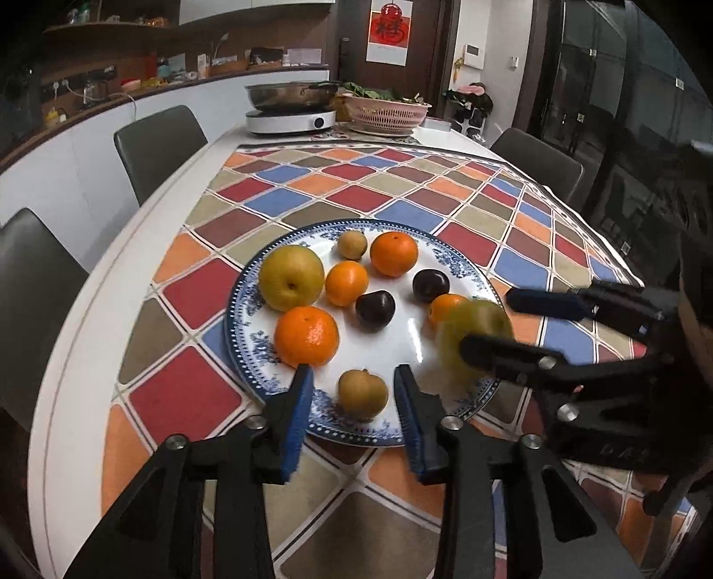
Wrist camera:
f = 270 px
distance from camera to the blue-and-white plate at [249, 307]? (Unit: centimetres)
19 cm

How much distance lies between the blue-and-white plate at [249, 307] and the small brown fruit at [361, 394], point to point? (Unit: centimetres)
11 cm

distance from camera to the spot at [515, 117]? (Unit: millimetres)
1320 mm

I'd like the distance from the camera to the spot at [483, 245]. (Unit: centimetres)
30 cm

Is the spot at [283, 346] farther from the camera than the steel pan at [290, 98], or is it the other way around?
The steel pan at [290, 98]

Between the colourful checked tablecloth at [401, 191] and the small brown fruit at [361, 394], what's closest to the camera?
The small brown fruit

